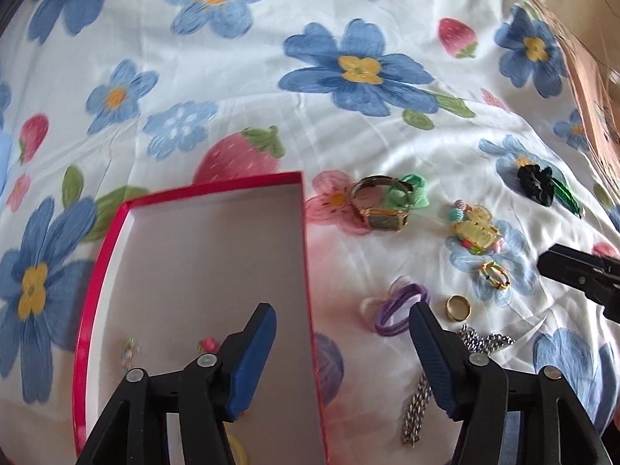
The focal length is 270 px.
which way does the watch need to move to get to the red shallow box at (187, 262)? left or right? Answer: Left
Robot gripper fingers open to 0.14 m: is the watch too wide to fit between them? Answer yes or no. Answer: No
